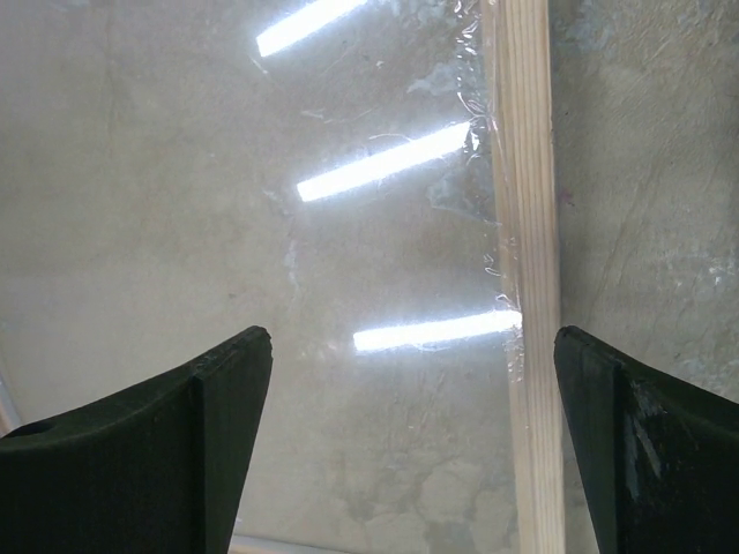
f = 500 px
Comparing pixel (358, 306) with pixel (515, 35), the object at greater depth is pixel (358, 306).
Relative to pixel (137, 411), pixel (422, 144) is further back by 0.087 metres.
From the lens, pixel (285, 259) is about 0.212 metres away.
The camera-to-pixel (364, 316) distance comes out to 0.208 metres.
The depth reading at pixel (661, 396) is 0.086 metres.
